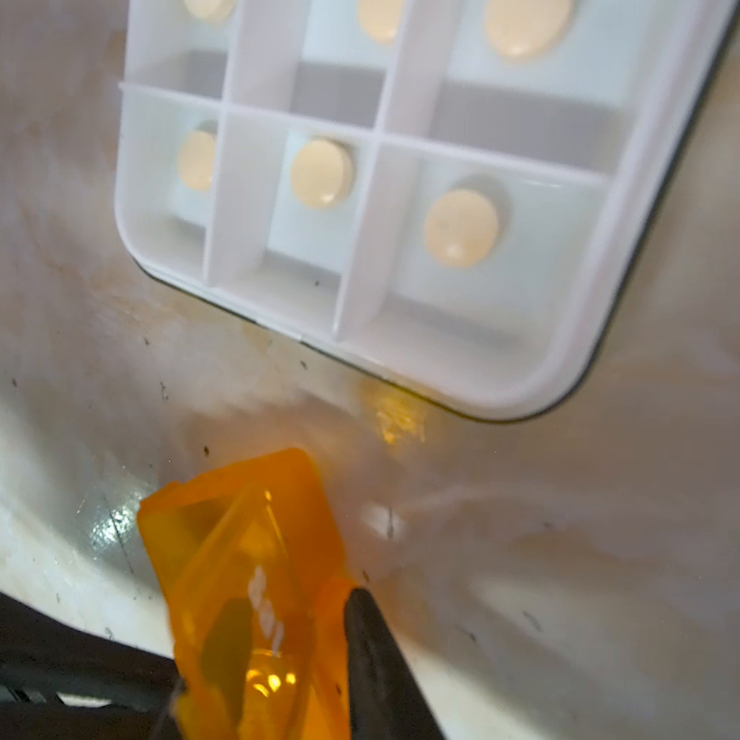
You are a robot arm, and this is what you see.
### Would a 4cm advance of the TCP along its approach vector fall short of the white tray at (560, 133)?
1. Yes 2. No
2

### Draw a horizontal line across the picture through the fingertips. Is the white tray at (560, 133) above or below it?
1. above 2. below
1

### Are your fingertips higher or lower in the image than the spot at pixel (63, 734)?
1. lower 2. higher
2

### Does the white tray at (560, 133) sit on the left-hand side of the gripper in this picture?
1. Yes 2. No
2

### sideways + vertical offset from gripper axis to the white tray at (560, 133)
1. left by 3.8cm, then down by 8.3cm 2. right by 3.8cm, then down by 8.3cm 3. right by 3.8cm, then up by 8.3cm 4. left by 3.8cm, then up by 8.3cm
3

